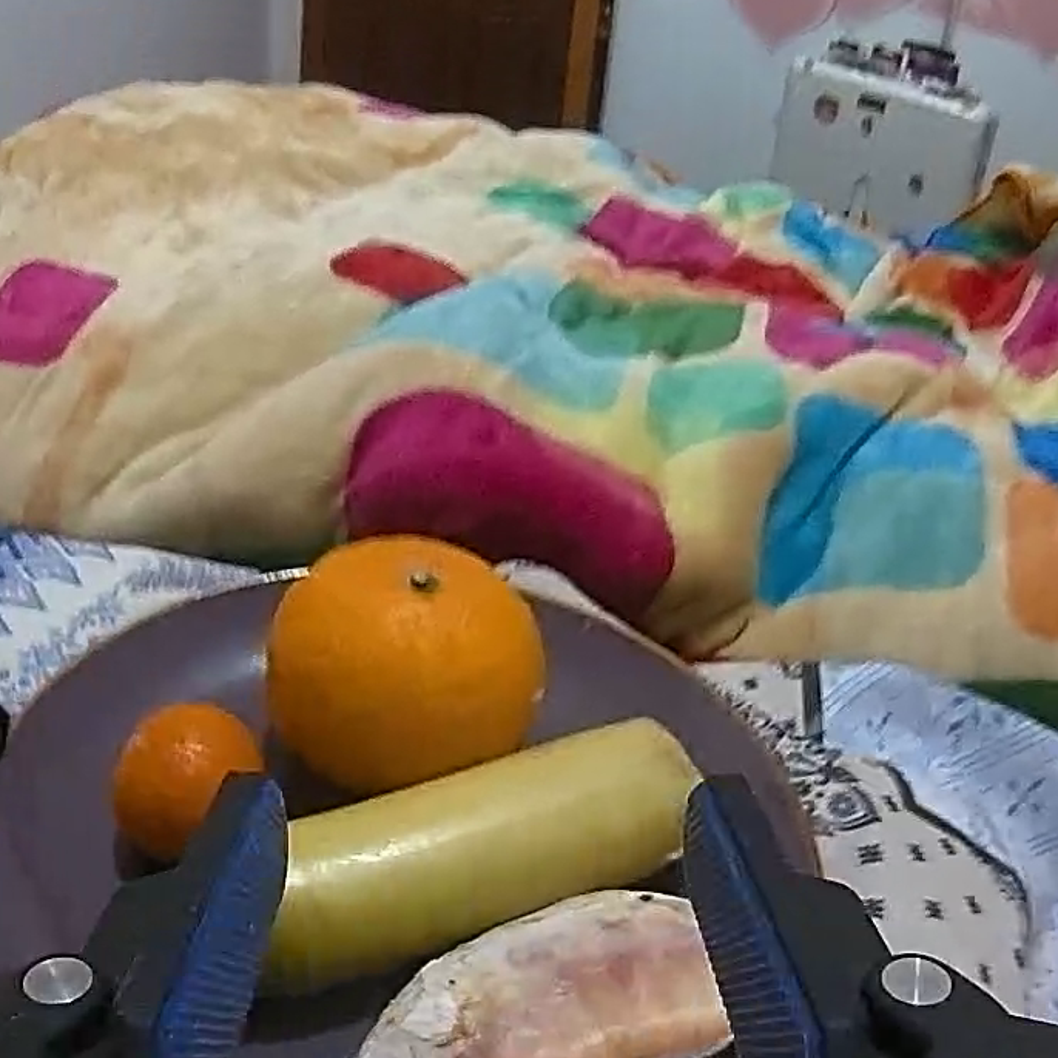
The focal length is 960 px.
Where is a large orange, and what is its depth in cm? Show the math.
Position in the image: (407, 668)
Edge pixels: (267, 695), (536, 620)
Size in pixels = sqrt((536 - 267)**2 + (695 - 620)**2) = 279 px
Actual size ~ 6.4 cm
Distance from the camera = focal length * actual size / size in pixels = 960 * 6.4 / 279 = 22.0 cm
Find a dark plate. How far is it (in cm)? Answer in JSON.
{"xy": [47, 856], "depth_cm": 19.3}
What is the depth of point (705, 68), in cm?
171.9
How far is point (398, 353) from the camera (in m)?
0.448
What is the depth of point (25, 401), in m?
0.501
